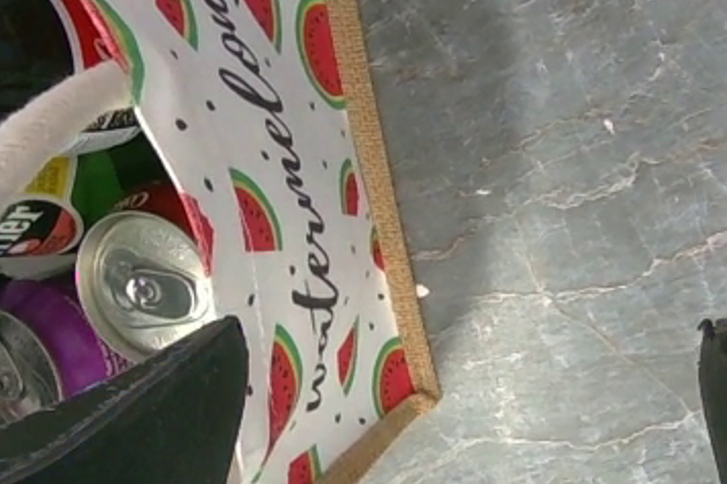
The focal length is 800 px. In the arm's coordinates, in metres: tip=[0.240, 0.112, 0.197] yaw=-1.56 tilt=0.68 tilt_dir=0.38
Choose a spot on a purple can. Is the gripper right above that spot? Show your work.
Purple can: pixel (45, 305)
Going straight down, the gripper lands at: (602, 185)
Gap right in the picture ≈ -0.179 m
Gap up in the picture ≈ -0.034 m
Picture right, in the arm's axes = (cos(yaw), sin(yaw)) = (cos(-1.56), sin(-1.56)) = (0.011, -1.000)
Picture up, in the arm's axes = (-sin(yaw), cos(yaw)) = (1.000, 0.011)
Move = gap right × picture right + gap up × picture up = -0.179 × (0.011, -1.000) + (-0.034) × (1.000, 0.011) = (-0.036, 0.179) m
Goal = tip + move = (0.240, 0.112) + (-0.036, 0.179) = (0.204, 0.291) m
Length of the move = √((-0.036)² + 0.179²) = 0.183 m
Lined up (within 0.02 m)? 0.183 ≥ 0.02, so no
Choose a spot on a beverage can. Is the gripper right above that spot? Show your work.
Beverage can: pixel (141, 276)
Going straight down, the gripper lands at: (602, 185)
Gap right in the picture ≈ -0.130 m
Gap up in the picture ≈ -0.017 m
Picture right, in the arm's axes = (cos(yaw), sin(yaw)) = (cos(-1.56), sin(-1.56)) = (0.011, -1.000)
Picture up, in the arm's axes = (-sin(yaw), cos(yaw)) = (1.000, 0.011)
Move = gap right × picture right + gap up × picture up = -0.130 × (0.011, -1.000) + (-0.017) × (1.000, 0.011) = (-0.018, 0.130) m
Goal = tip + move = (0.240, 0.112) + (-0.018, 0.130) = (0.222, 0.242) m
Length of the move = √((-0.018)² + 0.130²) = 0.131 m
Lined up (within 0.02 m)? 0.131 ≥ 0.02, so no
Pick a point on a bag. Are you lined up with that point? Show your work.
Bag: pixel (256, 101)
Going straight down, the gripper lands at: (602, 185)
Gap right in the picture ≈ -0.101 m
Gap up in the picture ≈ 0.038 m
Picture right, in the arm's axes = (cos(yaw), sin(yaw)) = (cos(-1.56), sin(-1.56)) = (0.011, -1.000)
Picture up, in the arm's axes = (-sin(yaw), cos(yaw)) = (1.000, 0.011)
Move = gap right × picture right + gap up × picture up = -0.101 × (0.011, -1.000) + 0.038 × (1.000, 0.011) = (0.037, 0.101) m
Goal = tip + move = (0.240, 0.112) + (0.037, 0.101) = (0.277, 0.213) m
Length of the move = √(0.037² + 0.101²) = 0.108 m
Lined up (within 0.02 m)? 0.108 ≥ 0.02, so no
